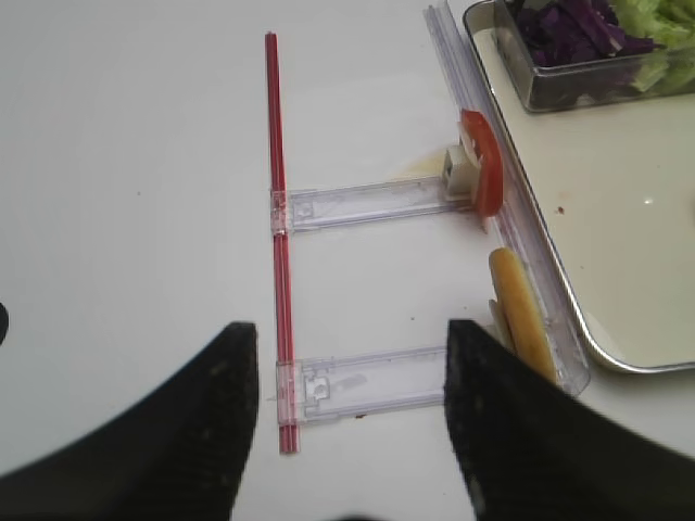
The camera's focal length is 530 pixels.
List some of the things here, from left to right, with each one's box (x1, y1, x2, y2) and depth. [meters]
1. red rod: [265, 33, 299, 454], 0.320 m
2. orange handle: [462, 110, 504, 218], 0.356 m
3. white tray: [464, 2, 695, 372], 0.404 m
4. clear plastic container: [494, 0, 695, 112], 0.433 m
5. purple cabbage: [516, 0, 659, 67], 0.459 m

